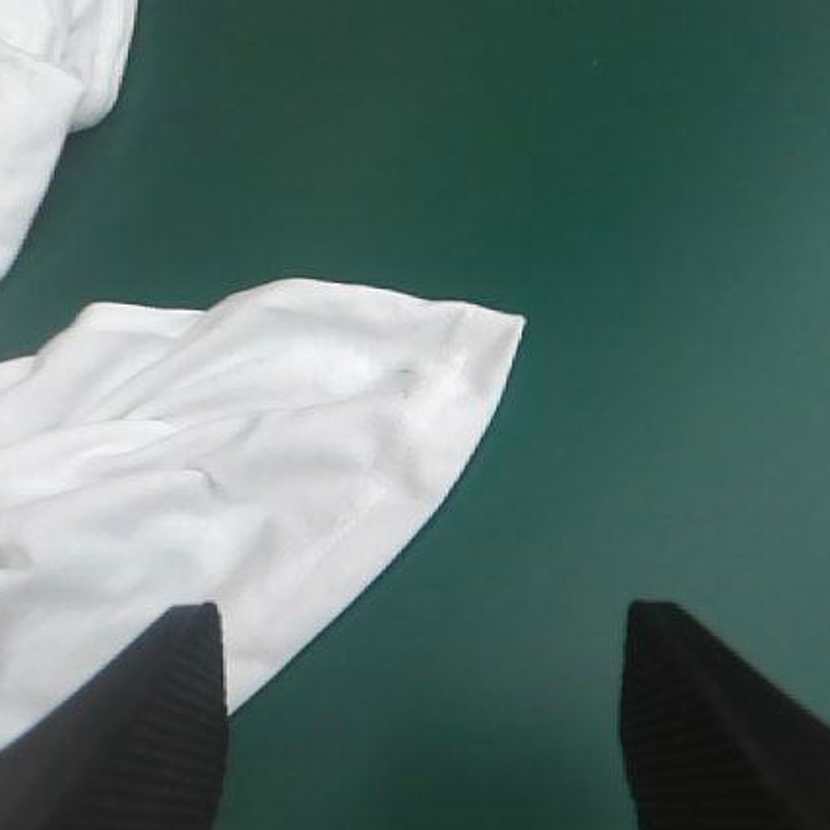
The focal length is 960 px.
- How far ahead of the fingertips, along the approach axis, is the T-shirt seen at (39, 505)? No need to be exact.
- About 13 centimeters.
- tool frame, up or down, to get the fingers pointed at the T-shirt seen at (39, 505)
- Down.
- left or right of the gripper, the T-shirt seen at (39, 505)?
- Left.
